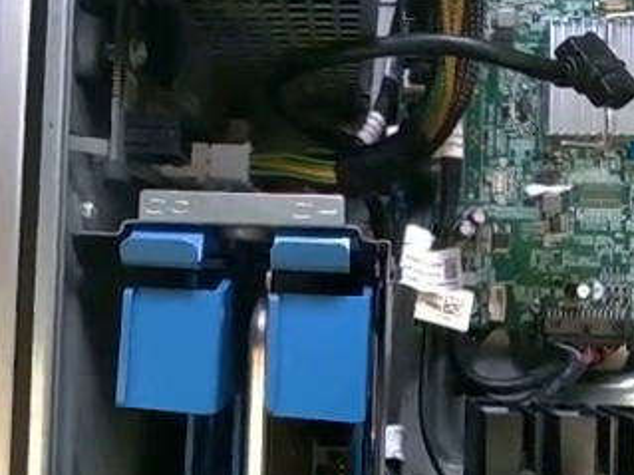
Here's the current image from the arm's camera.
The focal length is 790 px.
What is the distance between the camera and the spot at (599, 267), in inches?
11.5in
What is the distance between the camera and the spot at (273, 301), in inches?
6.4in
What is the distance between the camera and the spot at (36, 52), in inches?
6.1in
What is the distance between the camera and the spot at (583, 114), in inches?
11.4in
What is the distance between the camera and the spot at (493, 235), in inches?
11.6in
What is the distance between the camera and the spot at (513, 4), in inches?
11.8in
